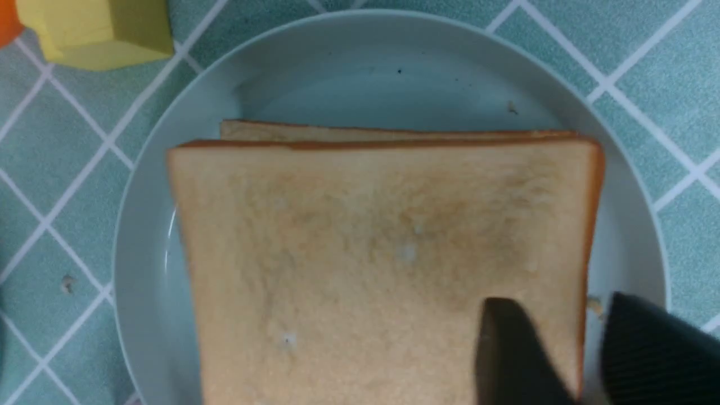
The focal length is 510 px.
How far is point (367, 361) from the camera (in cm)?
14.6
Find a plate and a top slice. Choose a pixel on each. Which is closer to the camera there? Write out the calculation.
Plate: at (143, 253), depth ≈ 19.7 cm
Top slice: at (365, 259), depth ≈ 14.2 cm
Comparison: 14.2 < 19.7
Closer: top slice
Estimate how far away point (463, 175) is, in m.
0.137
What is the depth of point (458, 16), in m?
0.181
